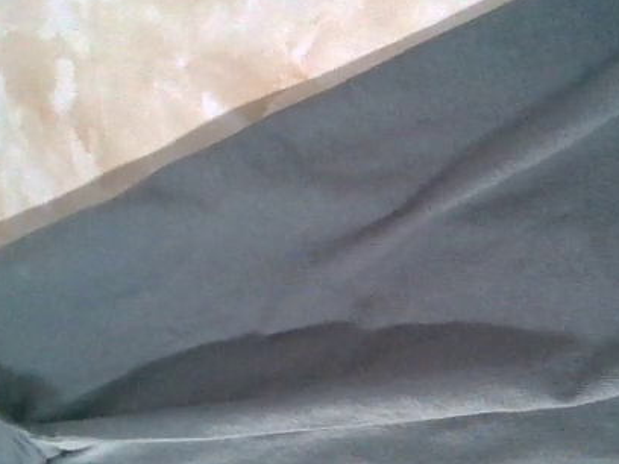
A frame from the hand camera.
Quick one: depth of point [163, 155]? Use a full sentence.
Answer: From where the picture was taken, point [163, 155] is about 26.2 cm away.
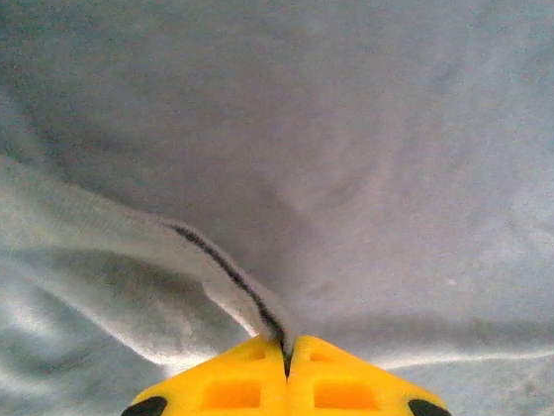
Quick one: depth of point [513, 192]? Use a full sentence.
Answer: From where the picture was taken, point [513, 192] is about 17.5 cm away.
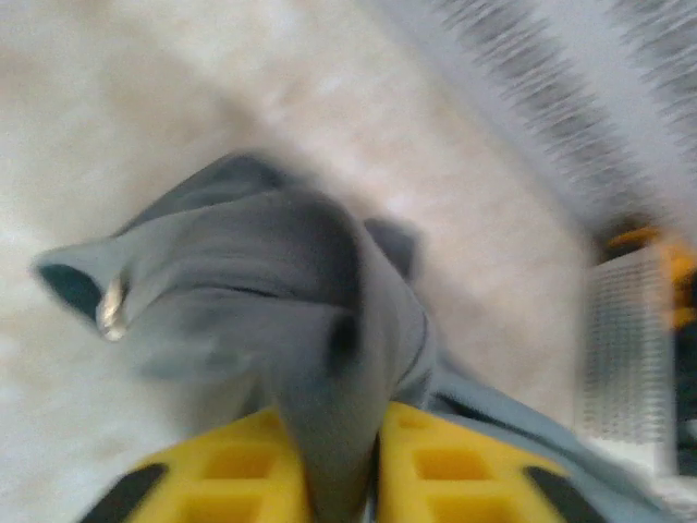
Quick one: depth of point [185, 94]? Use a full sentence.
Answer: From where the picture was taken, point [185, 94] is about 30.5 cm away.
